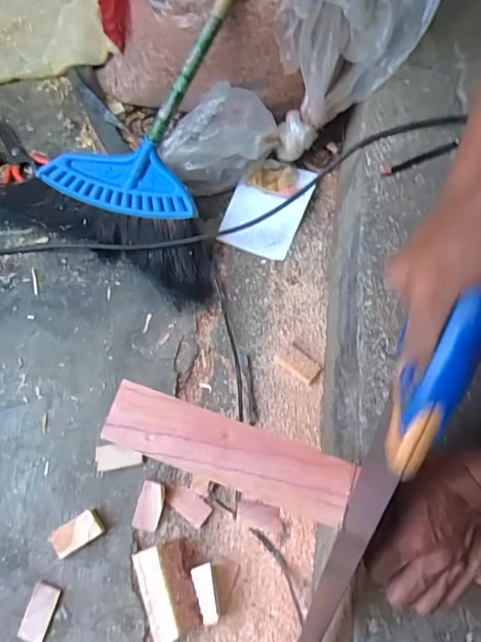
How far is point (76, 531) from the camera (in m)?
0.555
